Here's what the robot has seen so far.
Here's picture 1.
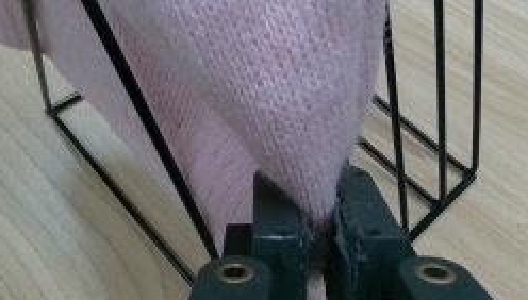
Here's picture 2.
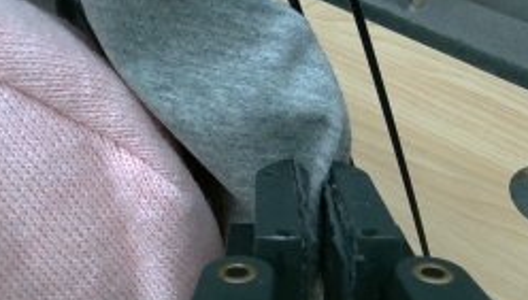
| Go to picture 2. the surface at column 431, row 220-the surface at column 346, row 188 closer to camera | surface at column 346, row 188 |
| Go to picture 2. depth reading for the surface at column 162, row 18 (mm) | 95 |
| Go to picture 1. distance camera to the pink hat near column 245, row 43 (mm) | 73 |
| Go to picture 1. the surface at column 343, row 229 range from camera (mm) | 85 |
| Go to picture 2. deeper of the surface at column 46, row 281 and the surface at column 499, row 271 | surface at column 499, row 271 |
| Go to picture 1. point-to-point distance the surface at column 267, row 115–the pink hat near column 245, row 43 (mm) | 13 |
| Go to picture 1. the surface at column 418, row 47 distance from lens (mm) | 319 |
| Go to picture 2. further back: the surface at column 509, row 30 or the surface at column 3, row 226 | surface at column 509, row 30 |
